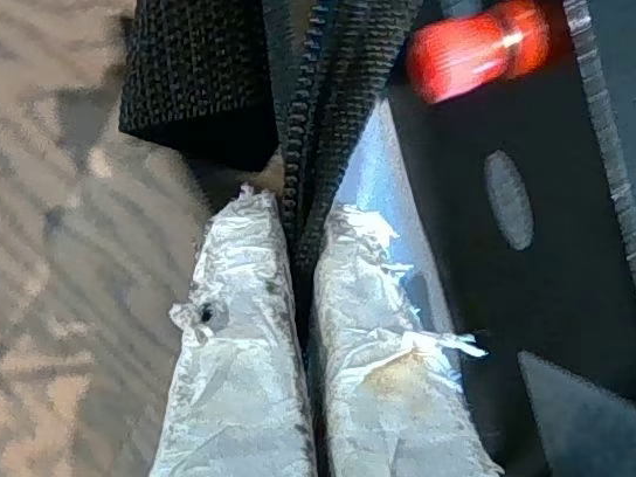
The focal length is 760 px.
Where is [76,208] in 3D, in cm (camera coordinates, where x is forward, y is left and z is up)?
(33.9, 11.1, 1.4)

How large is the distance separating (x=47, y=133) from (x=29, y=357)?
0.109m

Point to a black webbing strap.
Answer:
(195, 69)

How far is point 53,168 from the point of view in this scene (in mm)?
337

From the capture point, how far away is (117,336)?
0.350 metres

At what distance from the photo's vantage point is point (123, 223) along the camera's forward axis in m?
0.339

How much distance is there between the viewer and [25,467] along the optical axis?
369 millimetres

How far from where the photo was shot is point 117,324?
1.145ft

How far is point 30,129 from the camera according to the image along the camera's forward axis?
1.095 feet

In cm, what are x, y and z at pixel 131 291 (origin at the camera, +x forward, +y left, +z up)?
(34.5, 8.7, -2.5)

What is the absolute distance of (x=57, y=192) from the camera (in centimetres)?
33.9

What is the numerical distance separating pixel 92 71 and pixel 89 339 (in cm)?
12.4

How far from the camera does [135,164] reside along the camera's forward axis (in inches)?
13.14

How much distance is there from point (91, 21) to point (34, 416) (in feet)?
0.630

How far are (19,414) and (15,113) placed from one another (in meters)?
0.148
